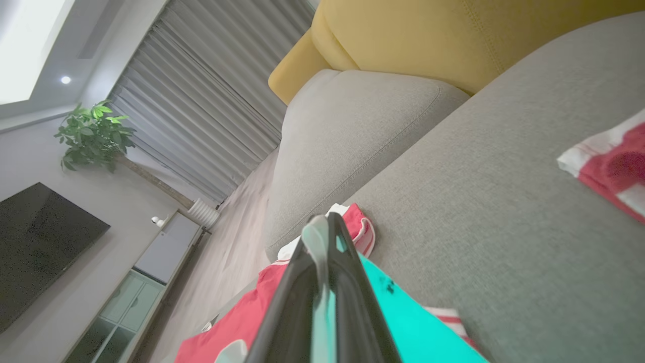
* **camera range gap pixel (x=424, y=47) over pixel (x=433, y=169):** 249 mm
* **pixel of the potted plant:** (x=95, y=133)
